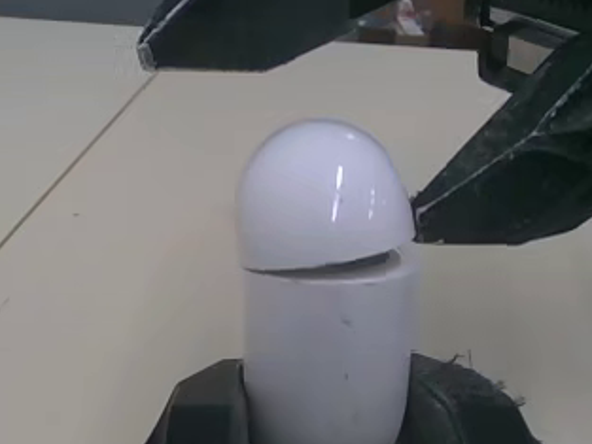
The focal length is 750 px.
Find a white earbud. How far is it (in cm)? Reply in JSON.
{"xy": [326, 216], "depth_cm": 8.0}
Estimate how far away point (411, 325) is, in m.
0.082
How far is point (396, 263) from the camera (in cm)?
8.1
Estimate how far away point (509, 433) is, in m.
0.072
